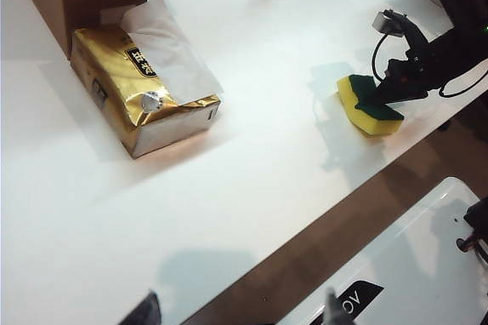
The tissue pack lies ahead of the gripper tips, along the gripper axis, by 29.0 centimetres.
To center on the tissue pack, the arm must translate left.
